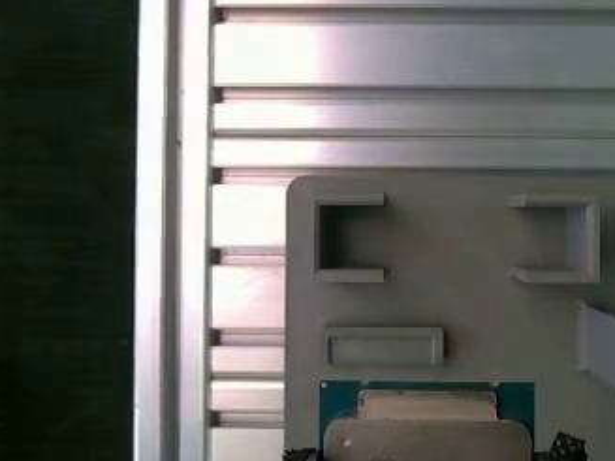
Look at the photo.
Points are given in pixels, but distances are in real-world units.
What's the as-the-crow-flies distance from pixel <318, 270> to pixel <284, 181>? around 6.4 centimetres
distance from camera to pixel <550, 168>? around 35.5 centimetres
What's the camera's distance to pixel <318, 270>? around 32.3 centimetres
